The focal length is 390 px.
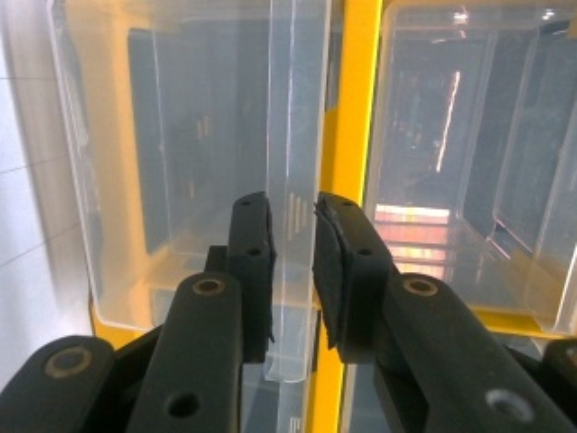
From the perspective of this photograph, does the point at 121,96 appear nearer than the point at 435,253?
Yes

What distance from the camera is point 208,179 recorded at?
0.19 m

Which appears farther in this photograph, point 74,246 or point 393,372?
point 74,246

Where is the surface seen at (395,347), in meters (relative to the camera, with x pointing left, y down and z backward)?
(-0.018, 0.023, -0.069)

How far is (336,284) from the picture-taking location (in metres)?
0.08

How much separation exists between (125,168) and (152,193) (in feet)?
0.06

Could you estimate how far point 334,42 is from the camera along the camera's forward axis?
5.30 inches

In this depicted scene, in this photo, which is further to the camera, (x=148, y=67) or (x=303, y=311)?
(x=148, y=67)

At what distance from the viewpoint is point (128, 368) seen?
0.209 feet

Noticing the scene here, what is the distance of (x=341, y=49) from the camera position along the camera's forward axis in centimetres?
13.5

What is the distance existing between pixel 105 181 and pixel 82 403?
124 mm

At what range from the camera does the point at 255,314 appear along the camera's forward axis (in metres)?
0.08

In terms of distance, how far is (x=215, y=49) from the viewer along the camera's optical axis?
17.0cm

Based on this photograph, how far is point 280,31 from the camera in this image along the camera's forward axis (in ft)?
0.28

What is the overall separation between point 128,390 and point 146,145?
0.419 ft

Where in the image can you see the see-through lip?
[291,271]

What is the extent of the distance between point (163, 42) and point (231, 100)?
0.04m

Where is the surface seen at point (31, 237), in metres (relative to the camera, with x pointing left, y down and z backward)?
(0.097, 0.008, -0.140)
